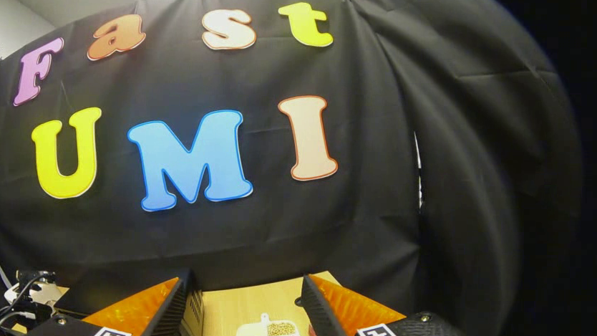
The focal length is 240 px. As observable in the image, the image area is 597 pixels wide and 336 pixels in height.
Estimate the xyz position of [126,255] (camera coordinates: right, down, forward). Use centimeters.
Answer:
(-52.4, 31.2, 51.8)

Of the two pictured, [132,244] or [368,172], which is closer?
[132,244]

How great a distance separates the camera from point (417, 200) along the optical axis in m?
0.782

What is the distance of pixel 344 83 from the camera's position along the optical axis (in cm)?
75.9

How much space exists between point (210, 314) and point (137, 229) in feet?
1.214

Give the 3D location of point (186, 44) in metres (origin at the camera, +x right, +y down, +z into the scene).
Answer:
(-0.329, -0.473, 0.587)

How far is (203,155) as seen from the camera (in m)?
0.610

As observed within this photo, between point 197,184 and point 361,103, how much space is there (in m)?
0.622

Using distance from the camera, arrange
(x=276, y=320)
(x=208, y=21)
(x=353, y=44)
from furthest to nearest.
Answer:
(x=353, y=44)
(x=208, y=21)
(x=276, y=320)

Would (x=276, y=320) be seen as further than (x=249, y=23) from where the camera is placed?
No

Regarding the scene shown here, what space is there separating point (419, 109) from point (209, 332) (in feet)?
3.239

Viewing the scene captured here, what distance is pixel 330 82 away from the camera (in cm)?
74.5

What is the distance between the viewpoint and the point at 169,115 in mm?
575

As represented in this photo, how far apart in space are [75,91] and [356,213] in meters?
1.079

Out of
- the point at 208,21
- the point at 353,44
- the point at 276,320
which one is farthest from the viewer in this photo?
the point at 353,44

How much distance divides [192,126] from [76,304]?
62.7 cm

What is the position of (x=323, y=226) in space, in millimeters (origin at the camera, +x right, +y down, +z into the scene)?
(87, 214, 732)

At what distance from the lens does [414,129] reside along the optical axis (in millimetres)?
750

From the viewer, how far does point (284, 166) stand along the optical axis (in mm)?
689

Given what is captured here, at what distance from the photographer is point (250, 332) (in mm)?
417

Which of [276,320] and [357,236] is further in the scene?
[357,236]

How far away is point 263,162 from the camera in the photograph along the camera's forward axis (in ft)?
2.195

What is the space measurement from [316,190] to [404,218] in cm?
37.0
